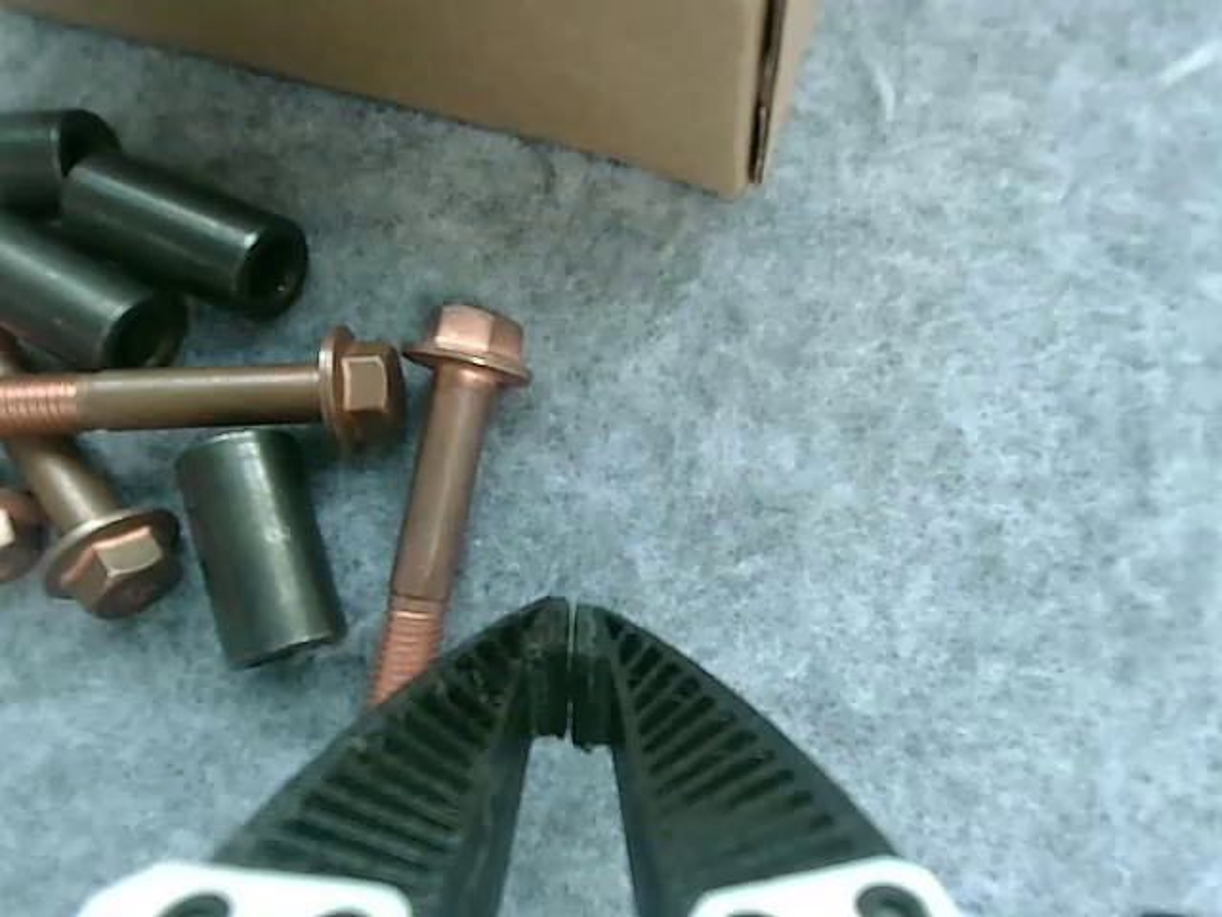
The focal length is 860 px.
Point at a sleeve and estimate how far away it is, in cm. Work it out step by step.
Pixel: (264, 545)
Edge pixels: (230, 432), (287, 654)
Size in the image = sqrt((287 - 230)^2 + (654 - 432)^2) = 229 px
Physical size ≈ 3.5 cm
Depth = focal length * physical size / size in the image = 860 * 3.5 / 229 = 13.1 cm
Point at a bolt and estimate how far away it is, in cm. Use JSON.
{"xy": [442, 497], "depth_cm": 12.7}
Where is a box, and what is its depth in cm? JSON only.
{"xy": [480, 65], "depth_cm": 13.3}
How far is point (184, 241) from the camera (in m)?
0.14
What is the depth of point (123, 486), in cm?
14.8
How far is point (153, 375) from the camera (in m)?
0.14
